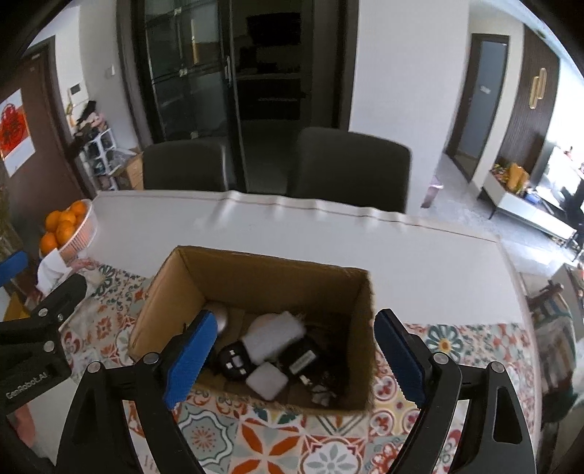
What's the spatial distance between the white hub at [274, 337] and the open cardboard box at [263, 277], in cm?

Around 8.3 centimeters

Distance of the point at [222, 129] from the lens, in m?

Around 1.386 meters

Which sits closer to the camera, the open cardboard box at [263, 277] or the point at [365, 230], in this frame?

The open cardboard box at [263, 277]

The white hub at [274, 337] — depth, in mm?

Around 278 millimeters

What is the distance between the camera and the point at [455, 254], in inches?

Around 17.4 inches

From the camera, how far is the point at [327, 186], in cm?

Around 68.0 centimeters

